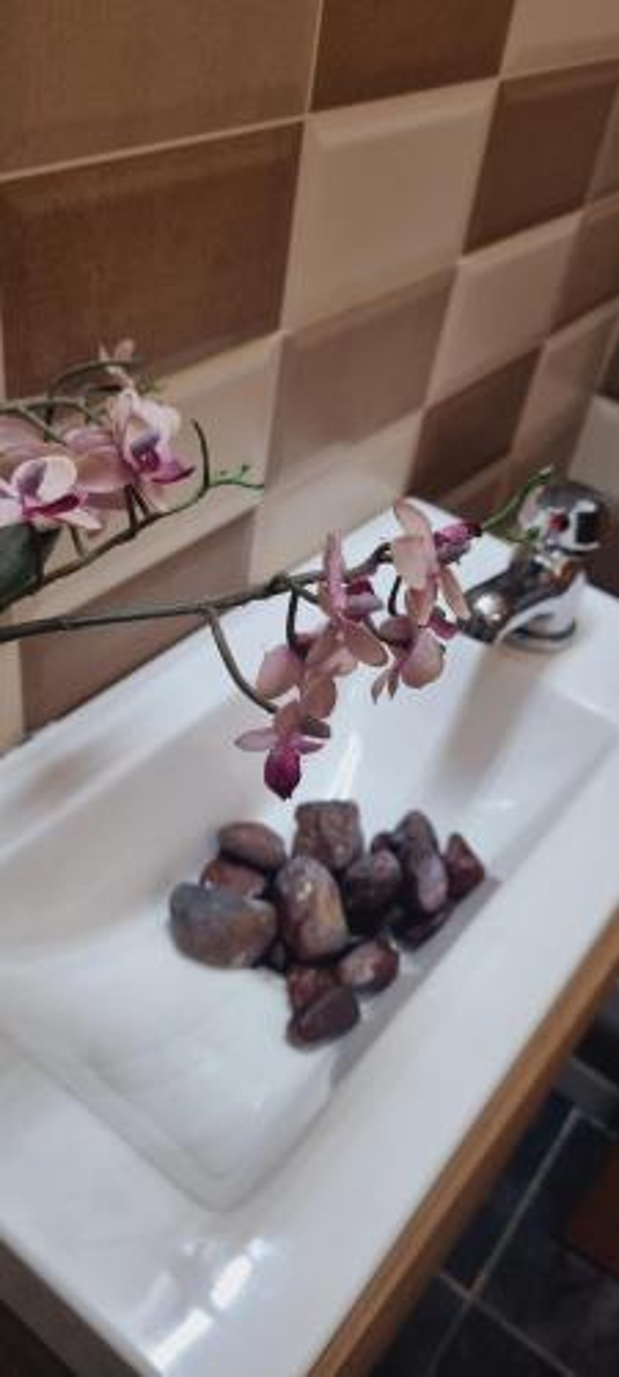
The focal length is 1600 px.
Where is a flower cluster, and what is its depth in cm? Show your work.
Position in the image: (361, 640)
Edges: (265, 780), (466, 521)
Size in the image = √((466 − 265)² + (780 − 521)²) = 328 px
Real size ≈ 10.3 cm
Depth = focal length × real size / size in the image = 1600 × 10.3 / 328 = 50.2 cm
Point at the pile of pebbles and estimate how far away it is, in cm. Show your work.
Position in the image: (323, 907)
Edges: (174, 937), (482, 874)
Size in the image = √((482 − 174)² + (937 − 874)²) = 314 px
Real size ≈ 14.7 cm
Depth = focal length × real size / size in the image = 1600 × 14.7 / 314 = 74.9 cm
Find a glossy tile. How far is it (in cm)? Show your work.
Position in the image: (383, 196)
Edges: (287, 323), (474, 83)
Size in the image = √((474 − 287)² + (323 − 83)²) = 304 px
Real size ≈ 14.3 cm
Depth = focal length × real size / size in the image = 1600 × 14.3 / 304 = 75.3 cm
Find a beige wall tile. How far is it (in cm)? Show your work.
Position in the image: (229, 444)
Edges: (56, 615), (279, 337)
Size in the image = √((279 − 56)² + (615 − 337)²) = 356 px
Real size ≈ 16.2 cm
Depth = focal length × real size / size in the image = 1600 × 16.2 / 356 = 72.8 cm
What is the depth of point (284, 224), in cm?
70.5
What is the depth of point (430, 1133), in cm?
61.3
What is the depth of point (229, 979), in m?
0.731
